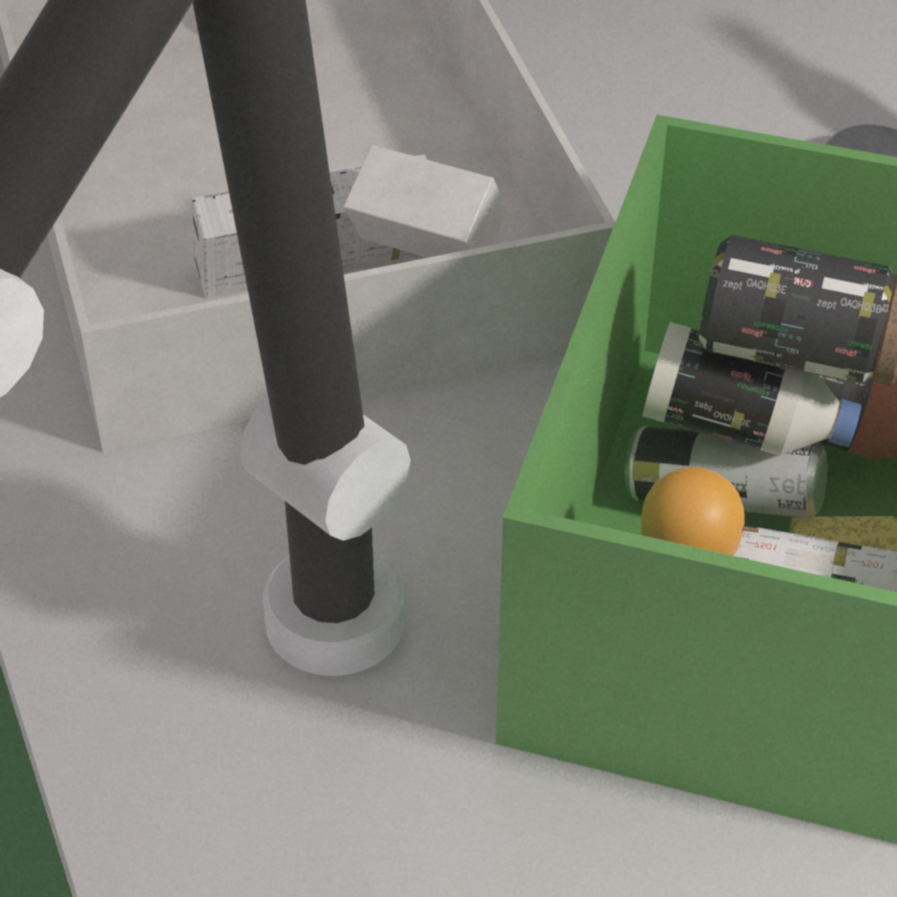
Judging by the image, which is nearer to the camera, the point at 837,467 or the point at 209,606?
the point at 209,606

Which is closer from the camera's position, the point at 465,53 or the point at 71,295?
the point at 71,295

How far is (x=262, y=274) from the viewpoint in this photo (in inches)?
42.22

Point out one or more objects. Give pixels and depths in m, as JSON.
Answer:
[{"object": "can", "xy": [740, 464], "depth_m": 1.350}, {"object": "bottle", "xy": [744, 398], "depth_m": 1.300}]

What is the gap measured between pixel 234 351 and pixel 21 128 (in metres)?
0.542

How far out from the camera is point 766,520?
4.618 ft

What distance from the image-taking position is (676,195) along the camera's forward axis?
1.416 meters

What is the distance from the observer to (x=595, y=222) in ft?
4.865

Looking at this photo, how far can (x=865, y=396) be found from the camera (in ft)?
4.498

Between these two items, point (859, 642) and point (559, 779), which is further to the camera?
point (559, 779)

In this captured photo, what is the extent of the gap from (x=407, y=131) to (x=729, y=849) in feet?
2.501

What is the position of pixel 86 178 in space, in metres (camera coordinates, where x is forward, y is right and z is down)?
(1.680, -0.310, -0.231)

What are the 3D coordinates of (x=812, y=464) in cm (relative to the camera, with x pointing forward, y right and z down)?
(133.5, 24.8, 1.1)

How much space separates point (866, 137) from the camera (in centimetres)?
166.9

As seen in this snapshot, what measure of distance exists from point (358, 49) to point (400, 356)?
0.450 metres

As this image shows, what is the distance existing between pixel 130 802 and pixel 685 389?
0.450 m

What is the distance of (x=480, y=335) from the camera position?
1.491 meters

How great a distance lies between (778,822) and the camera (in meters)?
1.235
